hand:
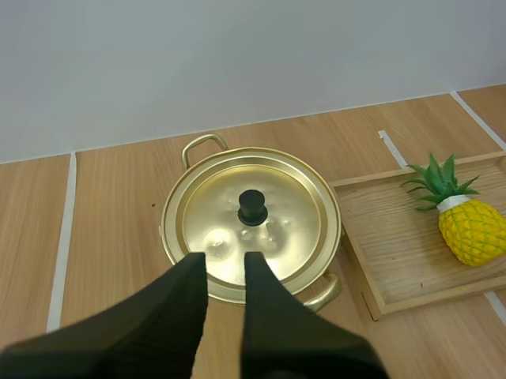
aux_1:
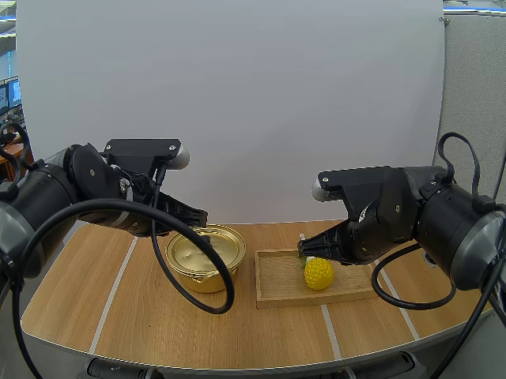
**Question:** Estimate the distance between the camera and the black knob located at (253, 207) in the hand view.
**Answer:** The black knob located at (253, 207) in the hand view sits about 0.272 metres away.

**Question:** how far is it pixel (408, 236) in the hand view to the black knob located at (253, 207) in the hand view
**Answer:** About 0.203 metres, straight-line.

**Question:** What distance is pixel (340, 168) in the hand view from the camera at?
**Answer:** Around 0.428 metres.

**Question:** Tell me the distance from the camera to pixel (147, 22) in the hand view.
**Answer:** It's roughly 0.325 metres from the lens.

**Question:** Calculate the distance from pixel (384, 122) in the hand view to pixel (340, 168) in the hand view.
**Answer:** Estimated: 0.126 metres.

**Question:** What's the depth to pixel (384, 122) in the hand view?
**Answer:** 0.482 metres, roughly.

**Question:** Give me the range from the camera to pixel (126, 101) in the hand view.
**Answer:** Estimated at 0.398 metres.

